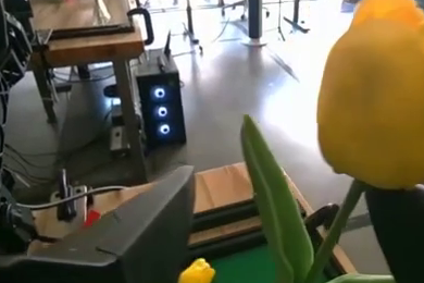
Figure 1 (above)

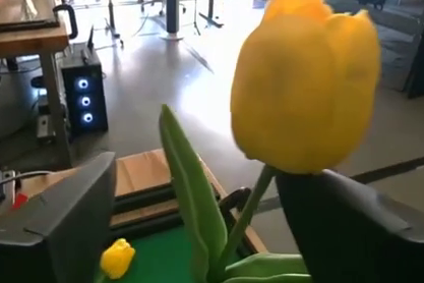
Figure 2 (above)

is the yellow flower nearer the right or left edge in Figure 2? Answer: Right.
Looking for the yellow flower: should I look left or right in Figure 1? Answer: Right.
